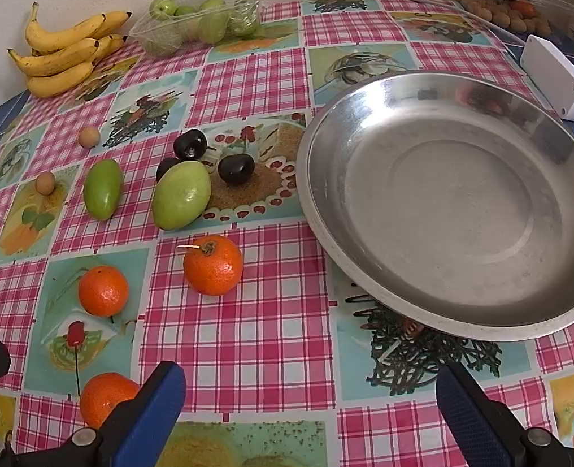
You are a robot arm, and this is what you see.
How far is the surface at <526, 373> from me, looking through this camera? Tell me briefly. About 152 mm from the camera.
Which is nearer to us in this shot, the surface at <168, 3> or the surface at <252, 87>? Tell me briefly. It's the surface at <252, 87>.
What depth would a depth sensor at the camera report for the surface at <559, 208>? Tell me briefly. 207 mm or so.
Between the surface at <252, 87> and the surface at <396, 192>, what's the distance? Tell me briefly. Around 197 mm.
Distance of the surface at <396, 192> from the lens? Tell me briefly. Looks like 238 mm.
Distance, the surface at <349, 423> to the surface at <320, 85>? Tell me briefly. The distance is about 298 mm.
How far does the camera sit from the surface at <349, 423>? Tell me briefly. Estimated at 159 mm.
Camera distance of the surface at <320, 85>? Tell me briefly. Its depth is about 326 mm.
